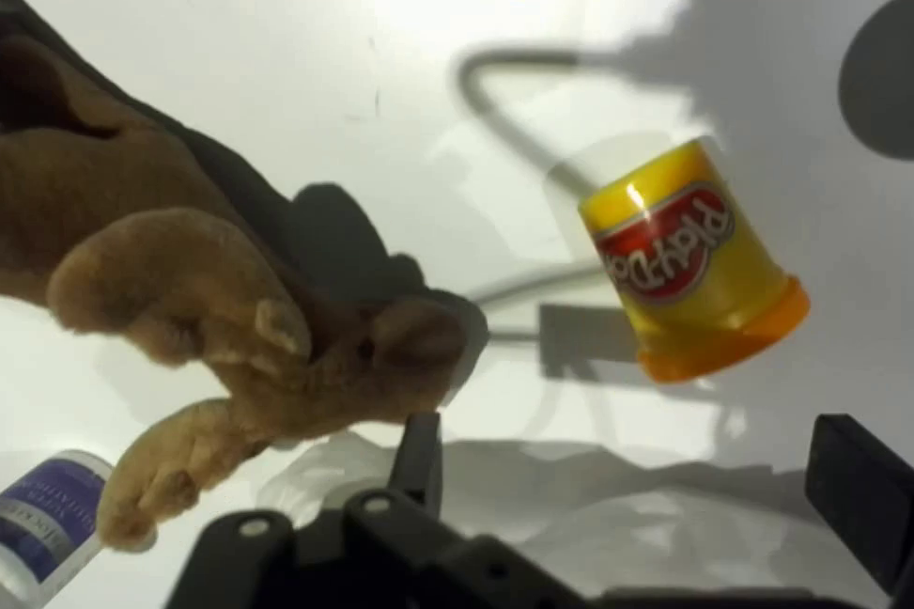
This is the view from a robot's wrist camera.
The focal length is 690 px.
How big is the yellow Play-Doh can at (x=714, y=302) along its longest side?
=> 58 mm
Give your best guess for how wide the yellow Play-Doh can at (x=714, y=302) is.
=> 39 mm
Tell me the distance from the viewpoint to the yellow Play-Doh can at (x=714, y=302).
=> 180 mm
